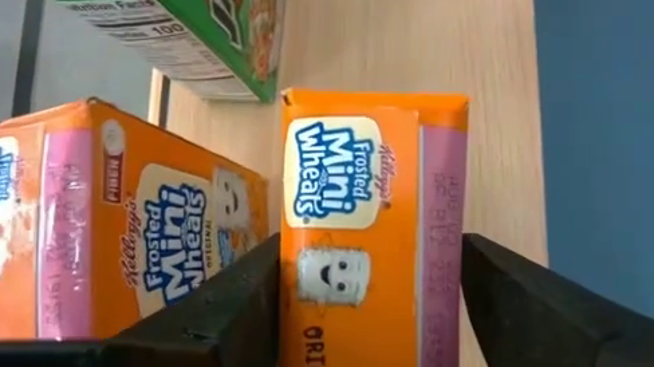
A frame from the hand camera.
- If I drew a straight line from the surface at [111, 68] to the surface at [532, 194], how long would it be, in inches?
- It comes to 54.3 in.
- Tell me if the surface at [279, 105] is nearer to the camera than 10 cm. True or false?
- false
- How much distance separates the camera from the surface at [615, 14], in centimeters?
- It's roughly 23.8 cm from the lens.
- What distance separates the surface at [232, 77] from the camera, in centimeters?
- Depth: 19.2 cm.
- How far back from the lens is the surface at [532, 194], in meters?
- Approximately 0.195 m.
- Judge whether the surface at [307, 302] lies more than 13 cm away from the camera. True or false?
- false
